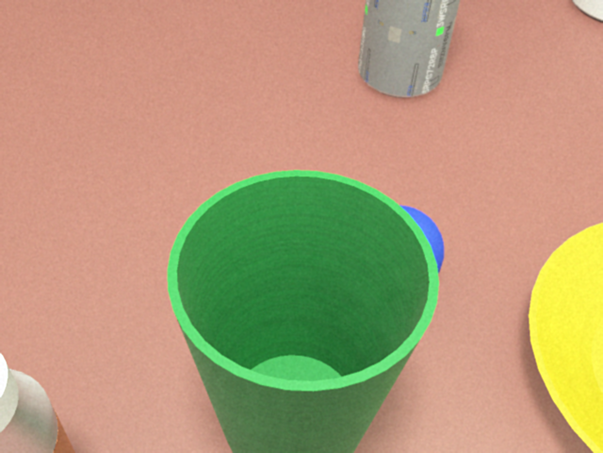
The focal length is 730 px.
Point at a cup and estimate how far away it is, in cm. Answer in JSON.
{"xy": [301, 307], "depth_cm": 30.3}
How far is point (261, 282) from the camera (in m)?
0.288
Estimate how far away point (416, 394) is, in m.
0.320
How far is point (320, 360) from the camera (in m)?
0.323
